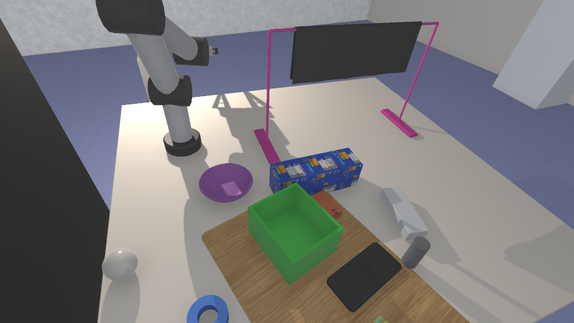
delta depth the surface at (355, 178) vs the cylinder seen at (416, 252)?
Approx. 6.9 inches
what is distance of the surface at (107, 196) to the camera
Approx. 58.2 inches
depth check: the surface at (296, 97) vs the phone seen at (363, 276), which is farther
The surface at (296, 97)
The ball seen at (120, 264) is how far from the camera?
Approx. 18.4 inches
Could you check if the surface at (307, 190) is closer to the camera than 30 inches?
Yes
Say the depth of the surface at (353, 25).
Approx. 25.5 inches
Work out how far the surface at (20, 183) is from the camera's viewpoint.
Approx. 25.2 inches
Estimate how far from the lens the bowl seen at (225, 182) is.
Approx. 26.9 inches
